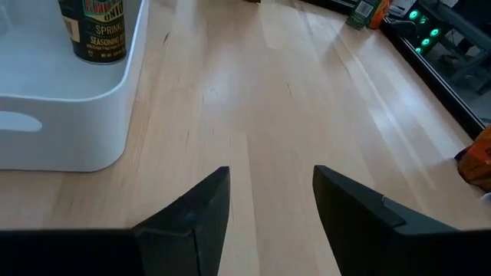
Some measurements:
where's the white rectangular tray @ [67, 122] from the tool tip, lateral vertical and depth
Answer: 10.9cm left, 1.5cm up, 3.6cm forward
